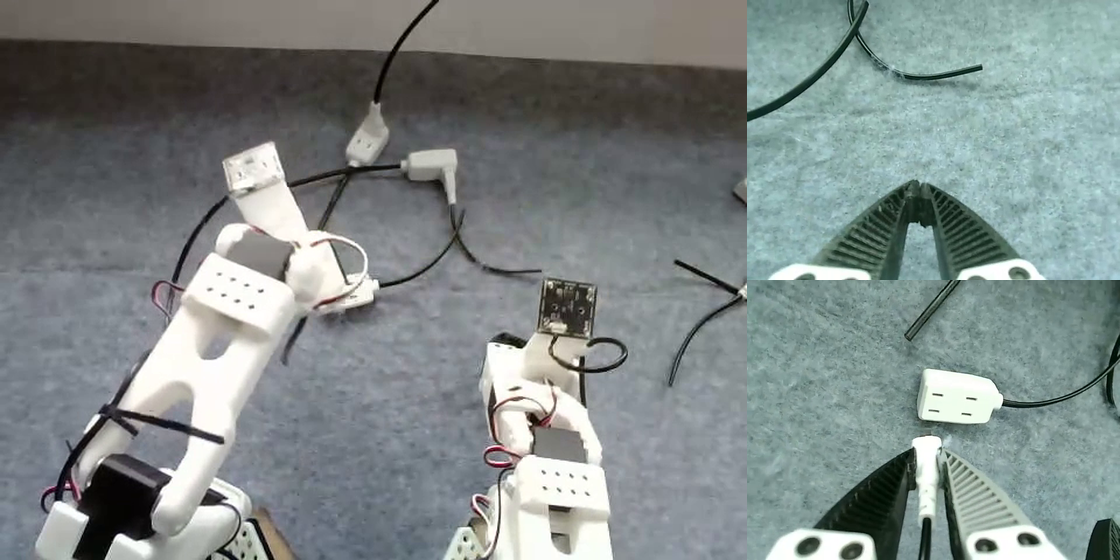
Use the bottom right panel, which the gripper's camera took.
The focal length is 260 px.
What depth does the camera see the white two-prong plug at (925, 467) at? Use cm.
12.9 centimeters
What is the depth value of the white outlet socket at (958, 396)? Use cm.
16.6 centimeters
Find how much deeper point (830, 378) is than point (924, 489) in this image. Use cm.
5.0 centimeters
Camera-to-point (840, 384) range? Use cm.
17.3 centimeters
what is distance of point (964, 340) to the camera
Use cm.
18.5 centimeters
